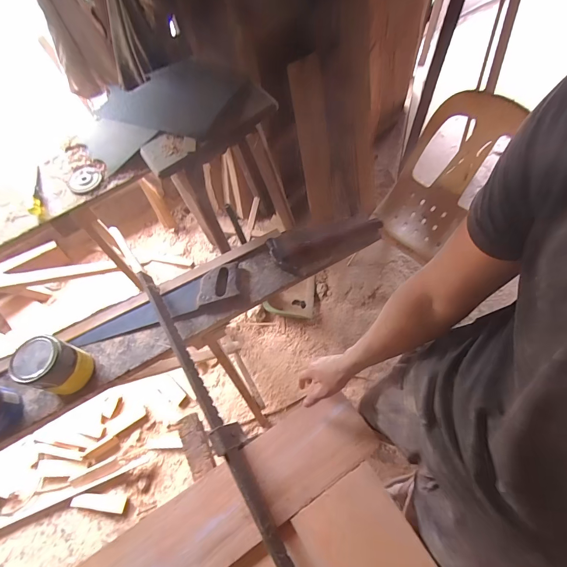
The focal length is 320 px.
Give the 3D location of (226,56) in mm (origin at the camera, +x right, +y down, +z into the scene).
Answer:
(-180, -716, 1012)

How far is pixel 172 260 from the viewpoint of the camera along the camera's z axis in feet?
5.602

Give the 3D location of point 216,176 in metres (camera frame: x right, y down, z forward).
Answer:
(-0.324, -0.522, 1.558)

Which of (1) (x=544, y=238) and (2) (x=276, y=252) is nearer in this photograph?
(1) (x=544, y=238)

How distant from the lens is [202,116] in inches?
47.05

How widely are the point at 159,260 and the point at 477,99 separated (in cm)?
156.2

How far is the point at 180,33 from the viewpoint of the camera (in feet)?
4.167

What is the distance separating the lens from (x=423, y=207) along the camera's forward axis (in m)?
1.342

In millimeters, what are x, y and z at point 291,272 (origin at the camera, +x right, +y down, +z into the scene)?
(21, -29, 864)

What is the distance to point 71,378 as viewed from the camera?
2.377 feet

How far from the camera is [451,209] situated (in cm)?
131.2

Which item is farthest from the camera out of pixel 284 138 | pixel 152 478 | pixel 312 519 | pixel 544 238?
pixel 284 138

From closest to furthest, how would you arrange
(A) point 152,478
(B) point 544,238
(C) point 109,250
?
(B) point 544,238 → (C) point 109,250 → (A) point 152,478

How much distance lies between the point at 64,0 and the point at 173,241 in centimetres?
100.6

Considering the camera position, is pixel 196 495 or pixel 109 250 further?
pixel 109 250

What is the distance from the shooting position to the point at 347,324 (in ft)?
4.898

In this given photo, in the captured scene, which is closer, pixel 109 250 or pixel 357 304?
pixel 109 250

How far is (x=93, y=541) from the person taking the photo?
1.153 metres

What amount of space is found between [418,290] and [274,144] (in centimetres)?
116.6

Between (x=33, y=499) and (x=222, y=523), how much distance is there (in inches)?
42.77

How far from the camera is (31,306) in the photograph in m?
1.578

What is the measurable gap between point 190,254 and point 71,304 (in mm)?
666

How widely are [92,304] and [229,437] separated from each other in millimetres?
1452
